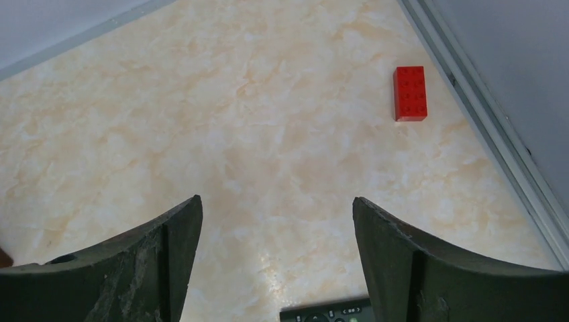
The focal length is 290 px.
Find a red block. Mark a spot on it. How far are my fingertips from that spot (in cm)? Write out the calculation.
Where the fingertips would meet: pixel (276, 203), depth ≈ 14.9 cm
Red block: pixel (409, 74), depth ≈ 34.8 cm
Forward = object depth - fingertip depth = 34.8 - 14.9 = 19.9 cm
Right of the fingertips ≈ 15.5 cm
Down from the fingertips ≈ -12.8 cm
Total distance = √(forward² + right² + down²) = √(19.9² + 15.5² + (-12.8)²) = 28.3 cm
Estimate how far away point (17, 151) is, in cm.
41.0
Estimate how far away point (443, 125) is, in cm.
35.3
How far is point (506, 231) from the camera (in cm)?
32.4
